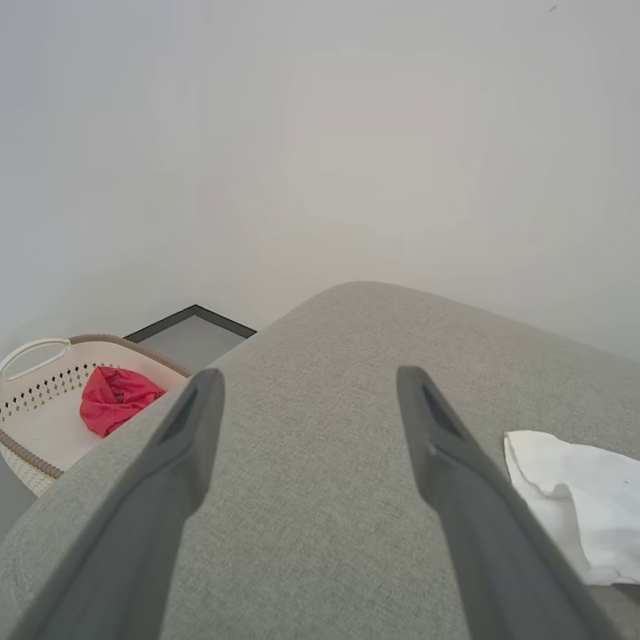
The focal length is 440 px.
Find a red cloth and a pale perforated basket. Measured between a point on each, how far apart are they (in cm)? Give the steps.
Red cloth: at (118, 392), depth ≈ 64.7 cm
Pale perforated basket: at (23, 403), depth ≈ 63.6 cm
Offset across the image ≈ 13.8 cm
Depth offset = 64.7 - 63.6 = 1.1 cm
Straight-line distance = √(offset across the image² + depth offset²) = √(13.8² + 1.1²) = 13.8 cm
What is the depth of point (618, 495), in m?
0.242
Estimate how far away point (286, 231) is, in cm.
91.3
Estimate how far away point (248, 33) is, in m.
0.768
